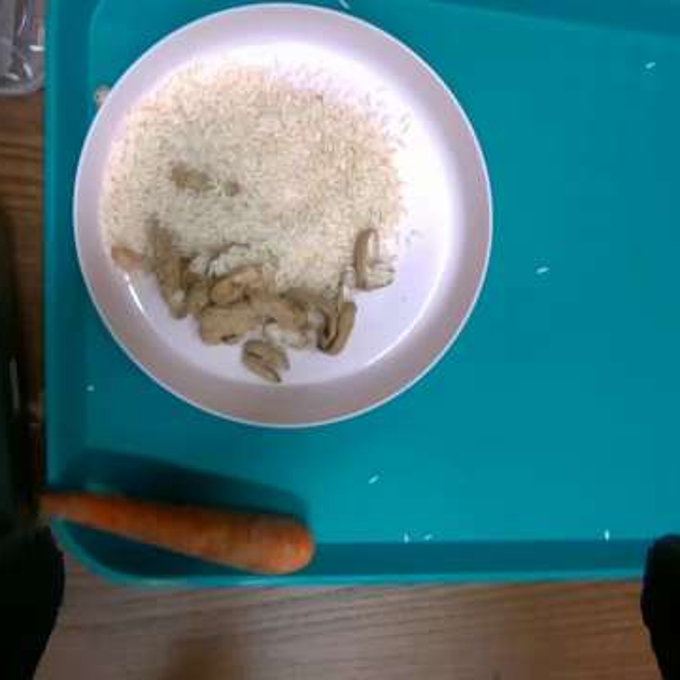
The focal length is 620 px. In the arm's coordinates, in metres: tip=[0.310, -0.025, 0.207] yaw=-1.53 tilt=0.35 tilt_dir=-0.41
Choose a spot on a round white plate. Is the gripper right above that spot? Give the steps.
Round white plate: pixel (284, 36)
Where the gripper would land: (286, 354)
Error right in the picture ≈ 0.000 m
Error up in the picture ≈ 0.141 m
Picture right, in the arm's axes = (cos(yaw), sin(yaw)) = (cos(-1.53), sin(-1.53)) = (0.041, -0.999)
Picture up, in the arm's axes = (-sin(yaw), cos(yaw)) = (0.999, 0.041)
Move = error right × picture right + error up × picture up = 0.000 × (0.041, -0.999) + 0.141 × (0.999, 0.041) = (0.141, 0.006) m
New position = tip + move = (0.310, -0.025) + (0.141, 0.006) = (0.451, -0.019) m
Length of the move = √(0.141² + 0.006²) = 0.141 m
Lined up (within 0.02 m)? 0.141 ≥ 0.02, so no
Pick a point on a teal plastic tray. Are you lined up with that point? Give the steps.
Teal plastic tray: pixel (507, 478)
Where the gripper would land: (286, 354)
Error right in the picture ≈ 0.118 m
Error up in the picture ≈ -0.072 m
Picture right, in the arm's axes = (cos(yaw), sin(yaw)) = (cos(-1.53), sin(-1.53)) = (0.041, -0.999)
Picture up, in the arm's axes = (-sin(yaw), cos(yaw)) = (0.999, 0.041)
Move = error right × picture right + error up × picture up = 0.118 × (0.041, -0.999) + (-0.072) × (0.999, 0.041) = (-0.067, -0.121) m
New position = tip + move = (0.310, -0.025) + (-0.067, -0.121) = (0.243, -0.146) m
Length of the move = √((-0.067)² + (-0.121)²) = 0.138 m
Lined up (within 0.02 m)? 0.138 ≥ 0.02, so no
